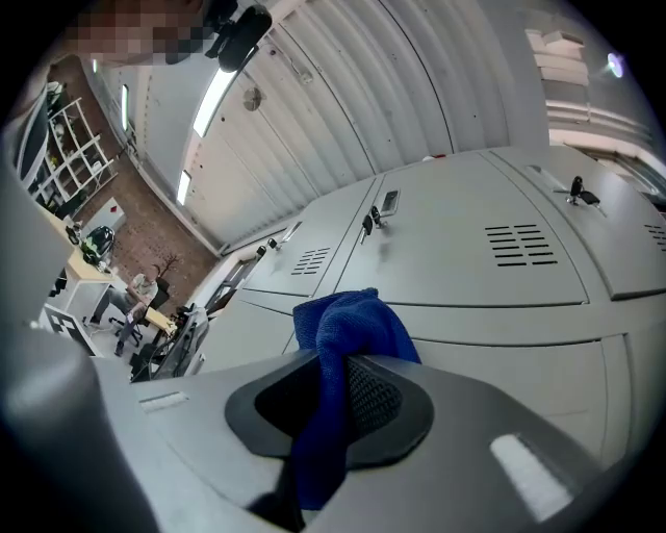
Operator: How far is it from the spot at 258,205 over to the spot at 477,222 (cm)? Roughly is fine.
Robot: 274 centimeters or so.
Operator: Please report the distance between the lens and the spot at 477,222. Report lengths in cm. Roughly is fine.
Robot: It's roughly 15 centimeters from the lens.
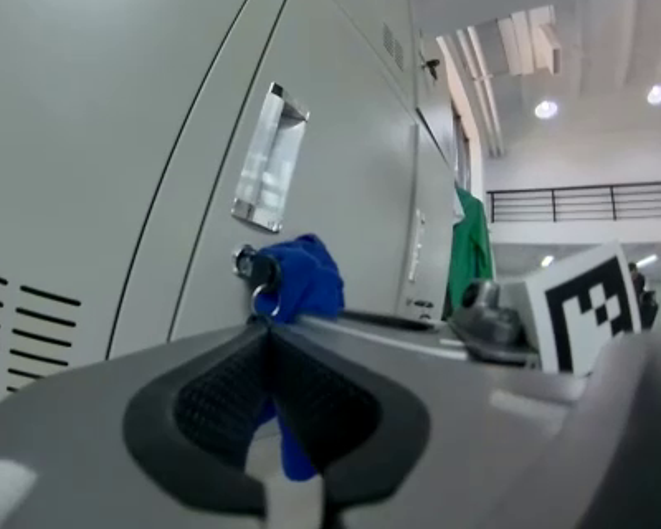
Operator: How far is it from the spot at 323,273 over to the spot at 475,116 (cm)? Roughly is fine.
Robot: 552 centimeters or so.
Operator: Please report the distance between the lens and the spot at 134,61. Report lengths in cm. Roughly is fine.
Robot: It's roughly 7 centimeters from the lens.
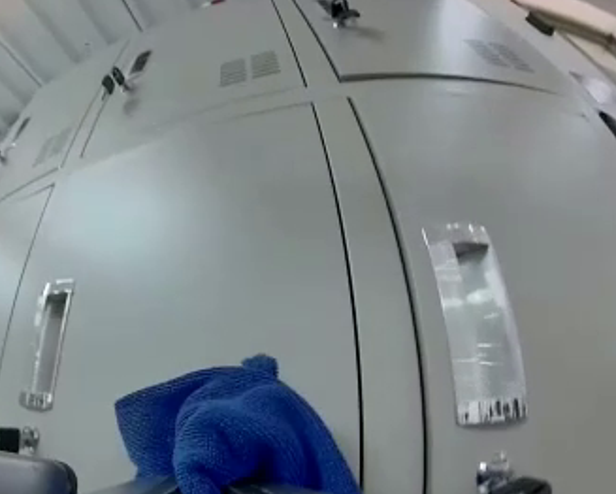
Operator: How far is it from the spot at 351,345 over to the spot at 108,247 (cm)? Roughly is fine.
Robot: 19 centimeters or so.
Operator: Please report the distance between the lens and the spot at 404,278. Report lengths in cm. Roughly is fine.
Robot: It's roughly 16 centimeters from the lens.
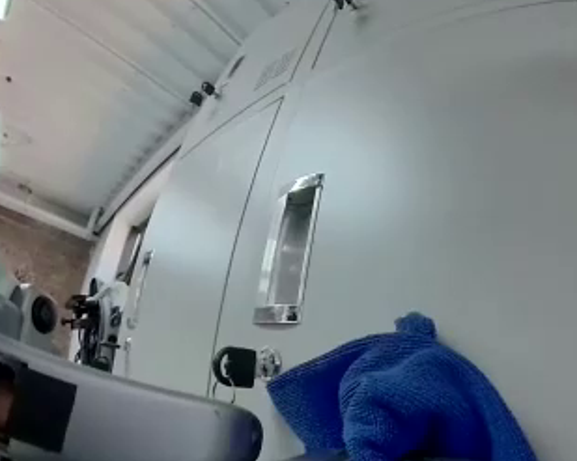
Operator: How far is it from the spot at 501,153 over to the spot at 198,265 (cm)? Roughly is fine.
Robot: 26 centimeters or so.
Operator: Please report the distance between the lens and the spot at 501,153. Report lengths in cm. Roughly is fine.
Robot: It's roughly 12 centimeters from the lens.
